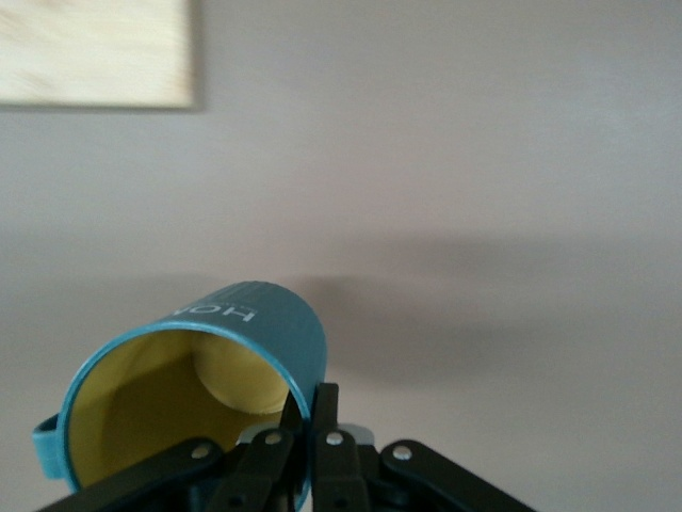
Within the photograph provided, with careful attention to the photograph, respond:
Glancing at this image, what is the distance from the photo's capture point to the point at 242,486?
91mm

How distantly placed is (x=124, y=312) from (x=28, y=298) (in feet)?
0.24

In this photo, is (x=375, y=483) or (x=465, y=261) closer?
(x=375, y=483)

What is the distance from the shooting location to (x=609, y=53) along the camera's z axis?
11.39 inches

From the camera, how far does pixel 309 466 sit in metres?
0.13

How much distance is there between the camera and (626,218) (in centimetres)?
30.9

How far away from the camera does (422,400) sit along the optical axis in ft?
1.09

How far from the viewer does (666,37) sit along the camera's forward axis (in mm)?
288

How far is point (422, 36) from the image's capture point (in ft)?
0.94

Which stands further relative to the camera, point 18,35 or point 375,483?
point 18,35

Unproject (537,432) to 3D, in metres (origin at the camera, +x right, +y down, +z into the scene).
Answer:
(0.161, 0.145, 0.339)

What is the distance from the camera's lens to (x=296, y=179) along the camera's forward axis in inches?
11.89

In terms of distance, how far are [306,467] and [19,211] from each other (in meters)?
0.30

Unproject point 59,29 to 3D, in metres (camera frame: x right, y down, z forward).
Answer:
(-0.194, -0.155, 0.279)

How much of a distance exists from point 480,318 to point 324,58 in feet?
0.74

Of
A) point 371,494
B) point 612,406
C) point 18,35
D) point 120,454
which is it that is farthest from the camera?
point 612,406

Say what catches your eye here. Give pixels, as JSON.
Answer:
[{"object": "cup", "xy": [229, 341]}]

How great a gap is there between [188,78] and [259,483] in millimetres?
277
